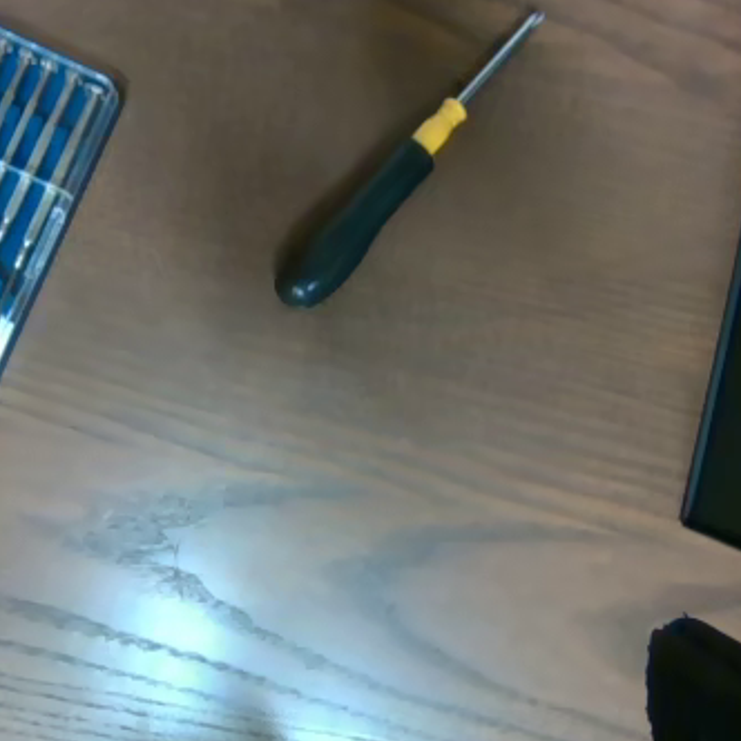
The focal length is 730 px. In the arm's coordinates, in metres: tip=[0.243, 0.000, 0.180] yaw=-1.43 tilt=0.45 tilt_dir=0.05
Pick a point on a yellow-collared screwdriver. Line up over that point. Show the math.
Yellow-collared screwdriver: pixel (320, 271)
Where the gripper would land: (276, 477)
Gap right in the image ≈ 0.015 m
Gap up in the image ≈ 0.079 m
Image right, in the arm's axes = (cos(yaw), sin(yaw)) = (cos(-1.43), sin(-1.43)) = (0.140, -0.990)
Image up, in the arm's axes = (-sin(yaw), cos(yaw)) = (0.990, 0.140)
Move = gap right * image right + gap up * image up = 0.015 * (0.140, -0.990) + 0.079 * (0.990, 0.140) = (0.080, -0.004) m
Target = tip + move = (0.243, 0.000) + (0.080, -0.004) = (0.323, -0.004) m
Length of the move = sqrt(0.080^2 + (-0.004)^2) = 0.080 m
Already lined up (within 0.02 m)? 0.080 >= 0.02, so no
